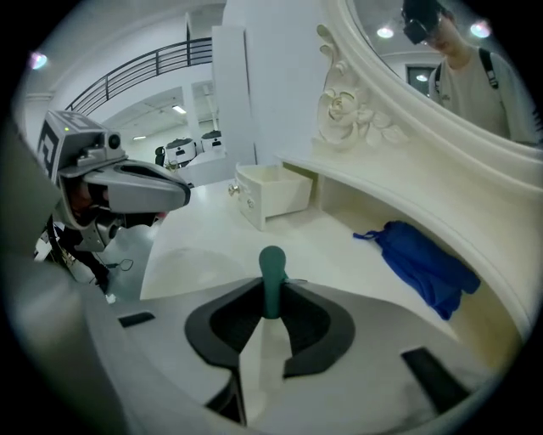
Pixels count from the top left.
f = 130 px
Prompt: Find the distance between the spot at pixel (260, 187) and the camera. I need it in m. Leave out the unit.
Response: 0.174

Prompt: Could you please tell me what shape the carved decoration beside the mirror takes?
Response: It is shaped like a flower with leaves.

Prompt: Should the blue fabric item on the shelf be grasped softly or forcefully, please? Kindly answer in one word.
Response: Softly

Prompt: So how far away from us is the slim green makeup stick at (271, 266) in this picture? I need it in m. Leave out the unit.
Response: 0.106

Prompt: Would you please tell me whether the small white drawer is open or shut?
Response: The small white drawer is open.

